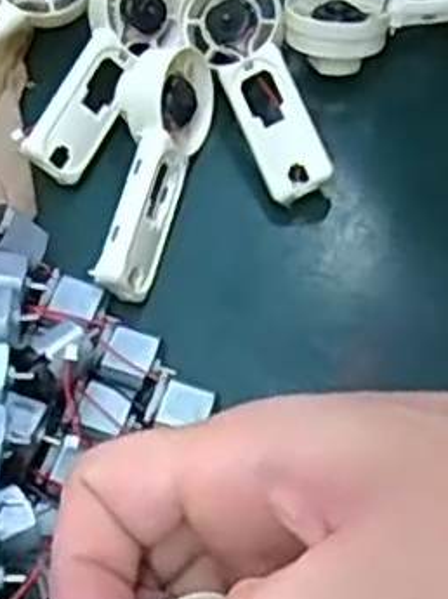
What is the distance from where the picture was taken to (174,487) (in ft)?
0.695

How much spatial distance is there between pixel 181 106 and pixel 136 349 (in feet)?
0.297

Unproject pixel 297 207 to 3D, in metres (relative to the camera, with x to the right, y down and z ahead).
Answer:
(0.027, -0.033, 0.368)

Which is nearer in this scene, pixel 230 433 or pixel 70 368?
pixel 230 433

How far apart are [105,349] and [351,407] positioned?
13.9 cm

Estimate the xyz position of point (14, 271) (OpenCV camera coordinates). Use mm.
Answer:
(-66, -9, 323)

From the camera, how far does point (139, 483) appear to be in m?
0.215

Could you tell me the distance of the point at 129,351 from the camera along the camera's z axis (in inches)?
13.22

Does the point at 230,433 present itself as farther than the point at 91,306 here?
No

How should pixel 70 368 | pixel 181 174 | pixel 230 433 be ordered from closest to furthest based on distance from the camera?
pixel 230 433
pixel 70 368
pixel 181 174

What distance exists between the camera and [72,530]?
215 millimetres

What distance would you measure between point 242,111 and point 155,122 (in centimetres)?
3.7

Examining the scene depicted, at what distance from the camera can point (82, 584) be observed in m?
0.208

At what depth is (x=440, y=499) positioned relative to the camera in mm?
184

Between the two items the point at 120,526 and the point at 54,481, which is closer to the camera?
the point at 120,526

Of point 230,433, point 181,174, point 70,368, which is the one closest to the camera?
point 230,433

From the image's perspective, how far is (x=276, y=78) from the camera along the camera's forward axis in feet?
1.195

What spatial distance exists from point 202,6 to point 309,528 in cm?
24.2

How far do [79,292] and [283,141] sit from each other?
0.296ft

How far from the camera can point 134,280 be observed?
1.144 feet

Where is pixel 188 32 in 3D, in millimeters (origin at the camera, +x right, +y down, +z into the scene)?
(-14, -103, 385)

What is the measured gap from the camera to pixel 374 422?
0.203 m

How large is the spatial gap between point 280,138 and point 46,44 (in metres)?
0.104
